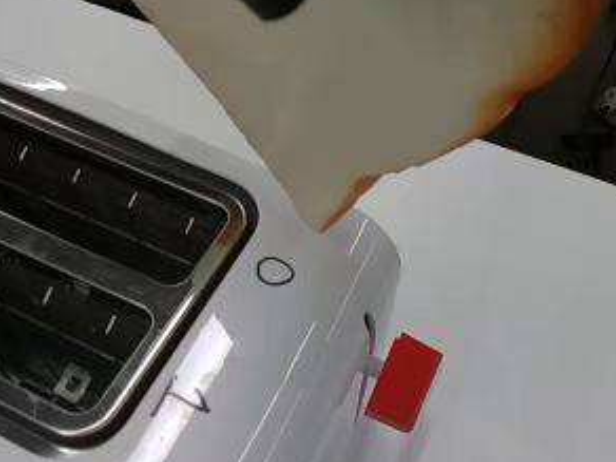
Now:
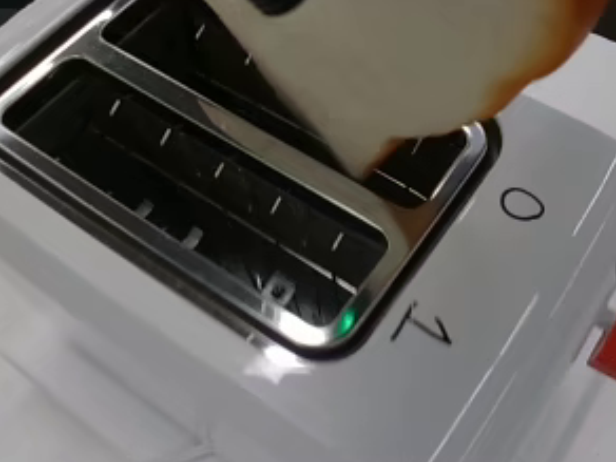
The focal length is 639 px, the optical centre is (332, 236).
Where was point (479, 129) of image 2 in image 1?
[239, 205]
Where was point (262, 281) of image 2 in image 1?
[57, 375]
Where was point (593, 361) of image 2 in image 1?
[367, 410]
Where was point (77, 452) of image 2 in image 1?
out of view
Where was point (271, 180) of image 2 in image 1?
[42, 272]
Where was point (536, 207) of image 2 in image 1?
[287, 273]
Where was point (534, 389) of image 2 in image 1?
[294, 443]
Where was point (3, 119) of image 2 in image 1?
out of view
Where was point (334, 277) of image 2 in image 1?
[118, 360]
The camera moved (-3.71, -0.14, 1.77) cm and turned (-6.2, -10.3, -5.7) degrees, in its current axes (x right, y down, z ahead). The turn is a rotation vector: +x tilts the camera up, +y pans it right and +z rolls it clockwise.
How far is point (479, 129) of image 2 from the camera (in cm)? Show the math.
Match in image 1: (239, 205)
Lens distortion: small
Corrected for the turn = (239, 205) rotated by (6.2, 10.3, 5.7) degrees = (361, 132)
Shift in x = 361 - 479 = -118 px
Pixels from centre = 361 - 332 = 29 px
Depth = (focal length · move right - pixels from centre · move ahead) / shift = (639 · (-3.71) - 29 · 1.77) / (-118) = (-2370.69 - 51.33) / (-118) = -2422.02 / (-118) = 20.5 cm
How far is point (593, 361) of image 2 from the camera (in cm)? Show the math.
Match in image 1: (367, 410)
Lens distortion: small
Corrected for the turn = (367, 410) rotated by (6.2, 10.3, 5.7) degrees = (468, 349)
Shift in x = 468 - 593 = -125 px
Pixels from centre = 468 - 332 = 136 px
Depth = (focal length · move right - pixels from centre · move ahead) / shift = (639 · (-3.71) - 136 · 1.77) / (-125) = (-2370.69 - 240.72) / (-125) = -2611.41 / (-125) = 20.9 cm
